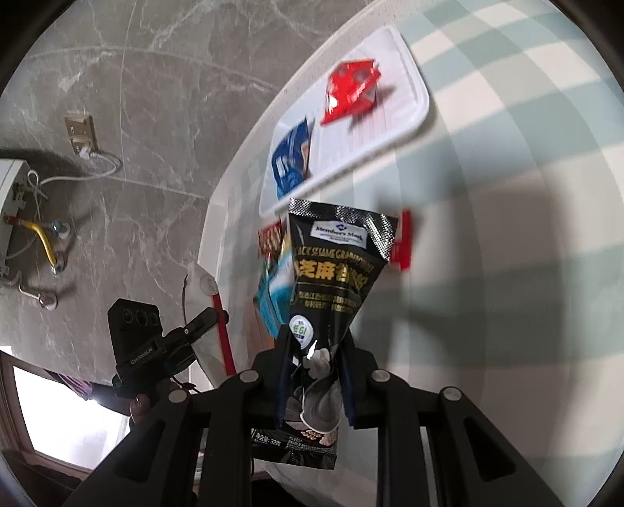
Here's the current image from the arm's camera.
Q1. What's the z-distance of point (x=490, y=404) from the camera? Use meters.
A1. roughly 0.089 m

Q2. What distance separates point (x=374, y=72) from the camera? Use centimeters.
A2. roughly 14.9 cm

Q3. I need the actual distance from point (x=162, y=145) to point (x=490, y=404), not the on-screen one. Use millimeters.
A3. roughly 669 mm

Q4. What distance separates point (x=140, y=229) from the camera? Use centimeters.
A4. roughly 55.1 cm

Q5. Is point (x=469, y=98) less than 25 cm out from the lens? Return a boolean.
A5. true

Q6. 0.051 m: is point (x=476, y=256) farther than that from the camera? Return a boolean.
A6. true

